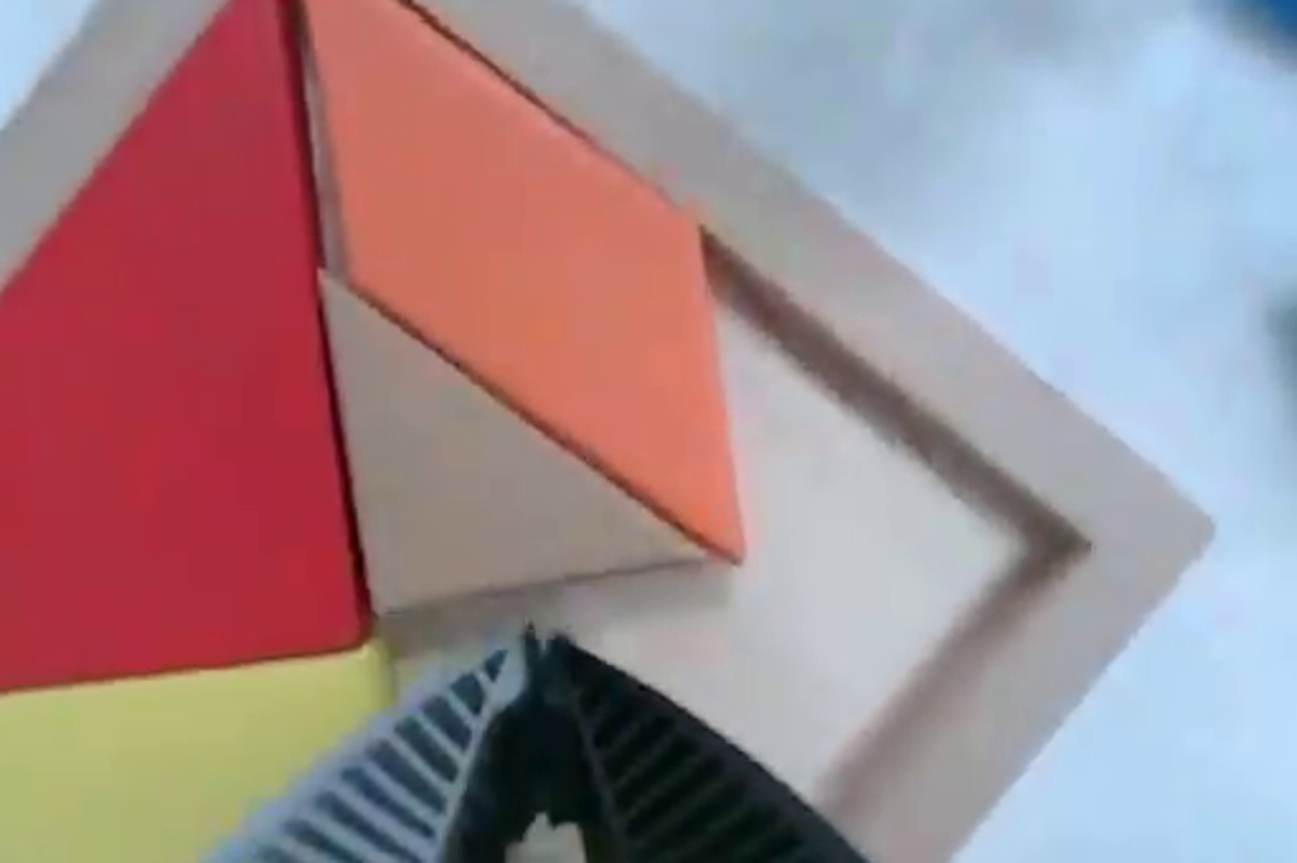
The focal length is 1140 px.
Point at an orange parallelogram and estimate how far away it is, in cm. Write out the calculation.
Location: (534, 239)
Endpoints: (439, 352), (597, 150)
Span in the image = √((597 − 439)² + (352 − 150)²) = 256 px
Physical span ≈ 2.5 cm
Distance from the camera = focal length × physical span ÷ span in the image = 1140 × 2.5 ÷ 256 = 11.1 cm
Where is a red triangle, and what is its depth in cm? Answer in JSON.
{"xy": [100, 415], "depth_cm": 11.3}
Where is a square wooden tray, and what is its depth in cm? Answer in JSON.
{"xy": [1064, 536], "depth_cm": 12.1}
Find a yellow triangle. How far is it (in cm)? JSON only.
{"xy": [26, 810], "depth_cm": 11.5}
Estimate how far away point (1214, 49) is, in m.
0.12
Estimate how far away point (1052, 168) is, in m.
0.12
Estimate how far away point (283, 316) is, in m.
0.11
